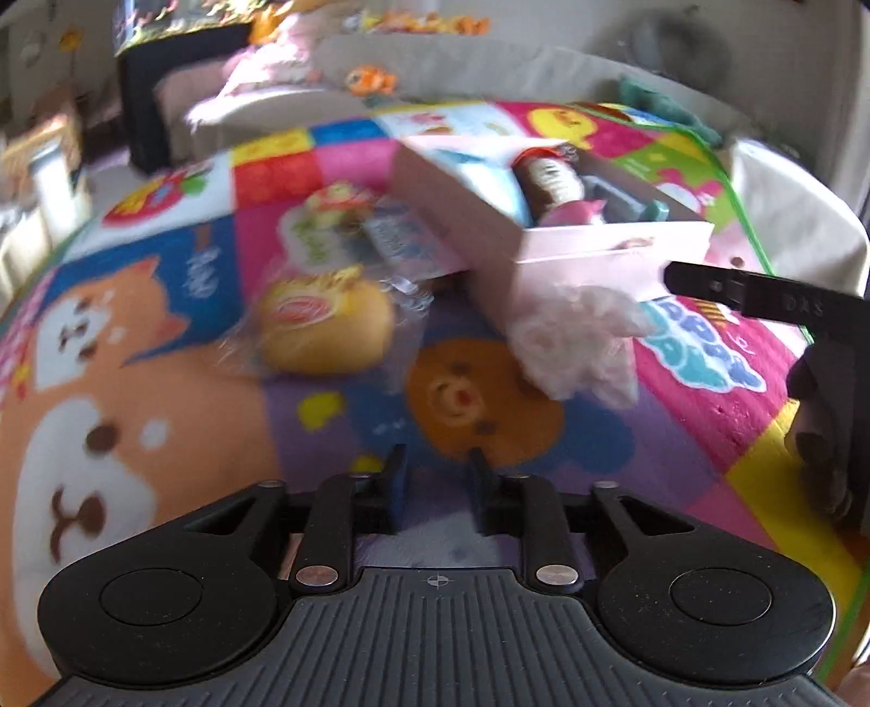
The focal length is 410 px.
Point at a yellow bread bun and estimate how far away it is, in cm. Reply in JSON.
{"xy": [327, 325], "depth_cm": 18.0}
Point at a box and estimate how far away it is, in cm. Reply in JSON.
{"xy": [515, 264], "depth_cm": 20.4}
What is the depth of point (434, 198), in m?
0.268
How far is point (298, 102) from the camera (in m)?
1.172
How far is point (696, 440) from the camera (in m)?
0.189
